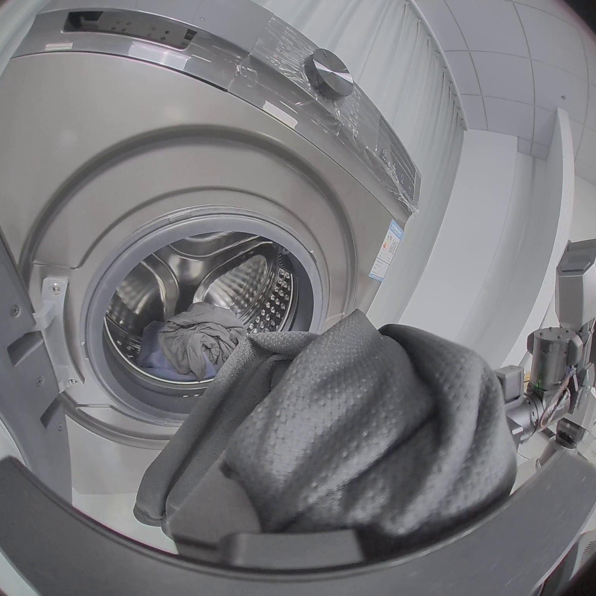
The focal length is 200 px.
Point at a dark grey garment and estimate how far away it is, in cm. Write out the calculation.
Position in the image: (208, 330)
Edge pixels: (169, 362), (233, 313)
Size in the image = √((233 − 169)² + (362 − 313)²) = 81 px
Real size ≈ 16.5 cm
Distance = focal length × real size ÷ size in the image = 200 × 16.5 ÷ 81 = 40.7 cm
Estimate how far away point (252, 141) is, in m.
0.15
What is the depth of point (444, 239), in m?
1.89
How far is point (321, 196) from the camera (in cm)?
22.1
